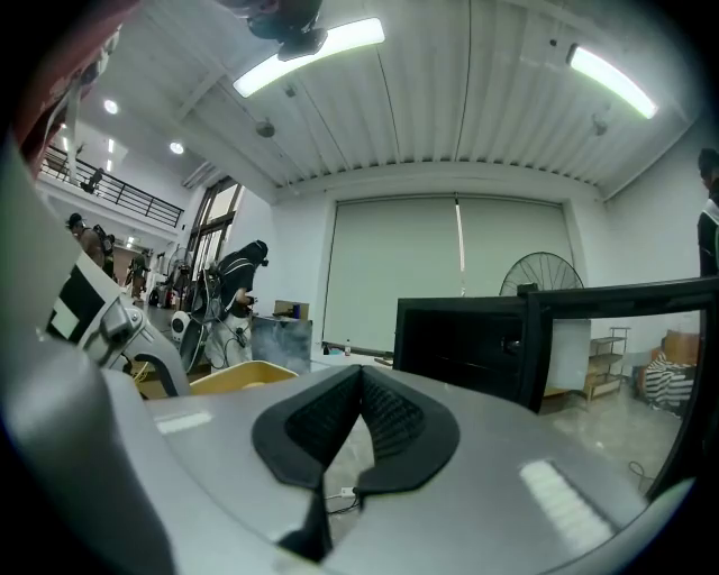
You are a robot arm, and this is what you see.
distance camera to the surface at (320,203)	2.41 m.
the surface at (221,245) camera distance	3.41 m.
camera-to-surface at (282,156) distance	1.92 m.
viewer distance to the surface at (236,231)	2.92 m.
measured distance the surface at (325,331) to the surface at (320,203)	1.88 m.
